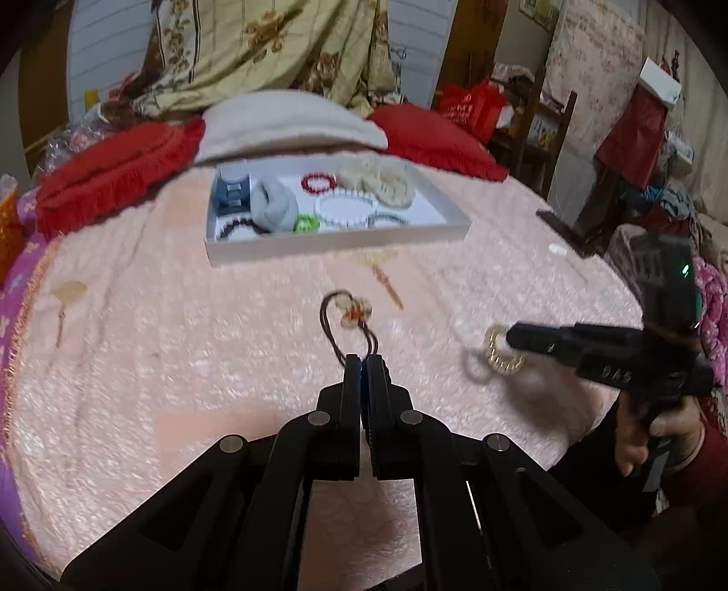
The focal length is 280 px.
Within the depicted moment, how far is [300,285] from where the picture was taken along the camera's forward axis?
272 mm

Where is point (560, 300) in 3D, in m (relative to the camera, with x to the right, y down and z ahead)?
(0.291, 0.004, 0.333)

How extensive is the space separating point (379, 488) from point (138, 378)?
20.9cm

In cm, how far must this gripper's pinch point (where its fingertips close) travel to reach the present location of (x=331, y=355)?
9.9

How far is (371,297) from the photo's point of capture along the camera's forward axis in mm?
278

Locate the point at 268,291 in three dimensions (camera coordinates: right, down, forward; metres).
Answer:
(-0.088, -0.006, 0.261)

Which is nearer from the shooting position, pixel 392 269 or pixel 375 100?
pixel 392 269

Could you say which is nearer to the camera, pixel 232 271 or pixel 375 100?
pixel 232 271

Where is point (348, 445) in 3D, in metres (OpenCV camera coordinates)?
(-0.003, 0.042, 0.072)

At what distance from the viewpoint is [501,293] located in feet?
1.039

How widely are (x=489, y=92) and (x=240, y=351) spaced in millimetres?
1442

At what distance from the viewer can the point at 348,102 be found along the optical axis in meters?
0.961

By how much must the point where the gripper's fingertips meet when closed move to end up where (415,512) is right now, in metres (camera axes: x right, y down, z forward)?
(0.038, 0.113, 0.018)

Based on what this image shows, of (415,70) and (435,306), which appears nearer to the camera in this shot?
(435,306)

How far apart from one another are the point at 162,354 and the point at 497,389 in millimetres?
299

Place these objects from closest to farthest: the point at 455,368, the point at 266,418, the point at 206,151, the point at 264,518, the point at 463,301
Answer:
the point at 264,518, the point at 266,418, the point at 455,368, the point at 463,301, the point at 206,151

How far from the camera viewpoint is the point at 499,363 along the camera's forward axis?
202 mm

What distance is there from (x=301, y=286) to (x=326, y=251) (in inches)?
2.41

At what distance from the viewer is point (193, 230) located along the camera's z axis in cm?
30.4

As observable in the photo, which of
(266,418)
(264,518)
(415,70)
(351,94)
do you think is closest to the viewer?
(264,518)

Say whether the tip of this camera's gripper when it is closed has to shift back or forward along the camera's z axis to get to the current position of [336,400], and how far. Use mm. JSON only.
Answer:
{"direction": "back", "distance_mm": 37}

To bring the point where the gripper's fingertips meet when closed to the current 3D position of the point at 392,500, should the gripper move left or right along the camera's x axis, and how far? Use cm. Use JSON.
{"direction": "right", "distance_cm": 2.2}

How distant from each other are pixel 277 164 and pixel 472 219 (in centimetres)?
33.7

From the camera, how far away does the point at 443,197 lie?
0.411m

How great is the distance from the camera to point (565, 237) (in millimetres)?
483

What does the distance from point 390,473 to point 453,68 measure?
1.655 metres

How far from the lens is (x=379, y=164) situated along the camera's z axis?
43.1cm
